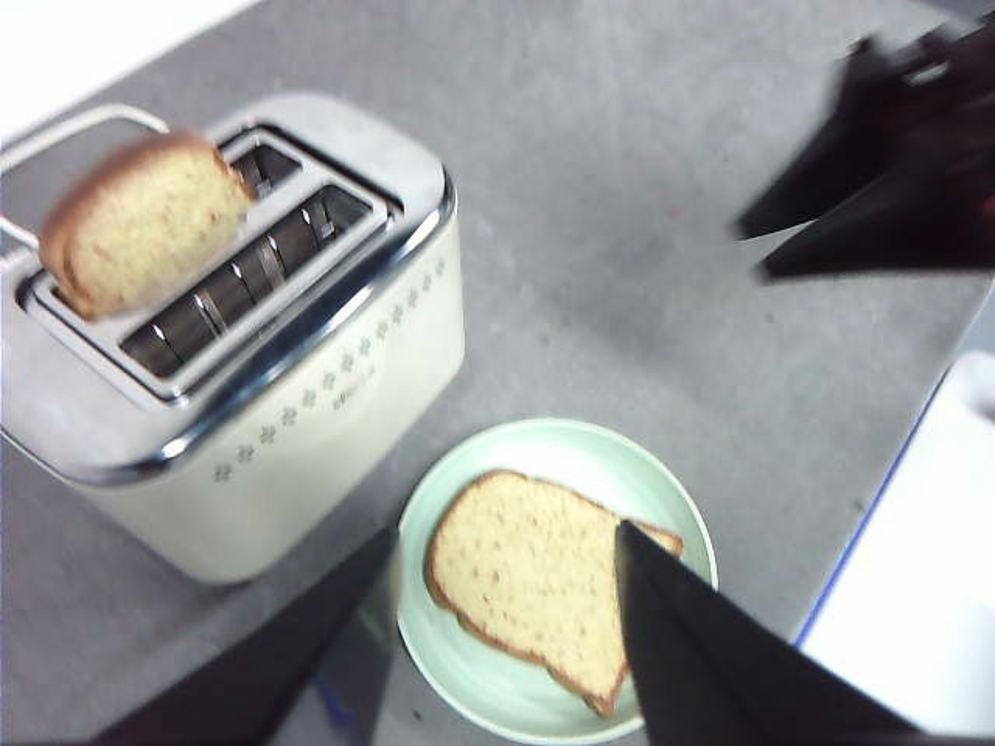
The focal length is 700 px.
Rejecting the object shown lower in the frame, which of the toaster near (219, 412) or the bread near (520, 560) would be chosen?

the toaster

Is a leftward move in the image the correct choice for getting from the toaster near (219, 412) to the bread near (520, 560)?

no

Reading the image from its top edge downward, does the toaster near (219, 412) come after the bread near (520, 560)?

no

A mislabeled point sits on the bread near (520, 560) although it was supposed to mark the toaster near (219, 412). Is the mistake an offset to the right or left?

right

